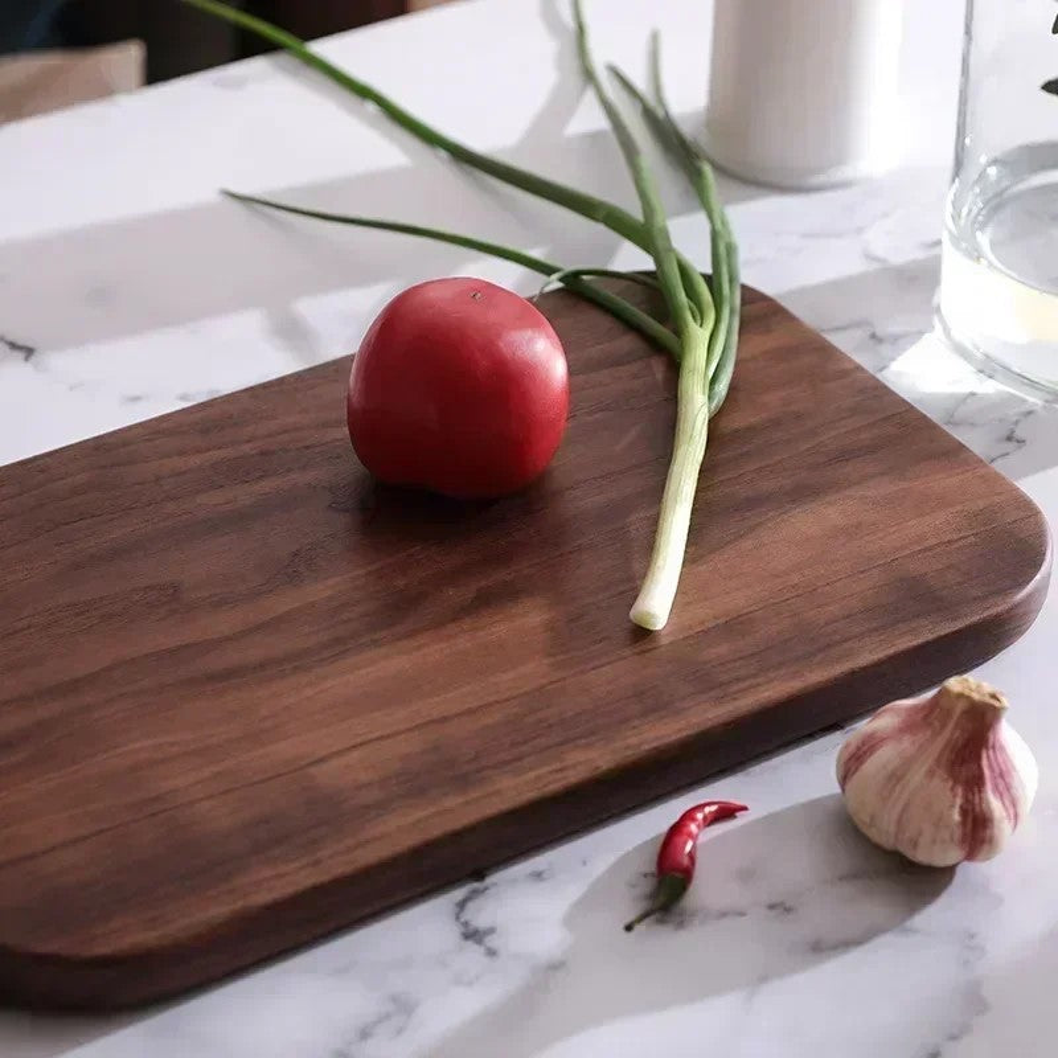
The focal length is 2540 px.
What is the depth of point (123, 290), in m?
0.97
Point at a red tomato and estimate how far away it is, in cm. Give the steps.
Position in the image: (459, 390)
Edge pixels: (351, 430), (562, 353)
Span in pixels = √((562 − 351)² + (430 − 353)²) = 225 px
True span ≈ 7.1 cm
Depth = focal length × true span / span in pixels = 2540 × 7.1 / 225 = 80.2 cm
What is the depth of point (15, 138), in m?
1.07
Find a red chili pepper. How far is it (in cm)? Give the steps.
Position in the image: (683, 854)
Edge pixels: (630, 931), (714, 802)
Span in pixels = √((714 − 630)² + (931 − 802)²) = 154 px
True span ≈ 4.3 cm
Depth = focal length × true span / span in pixels = 2540 × 4.3 / 154 = 70.9 cm
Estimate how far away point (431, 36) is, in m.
1.16
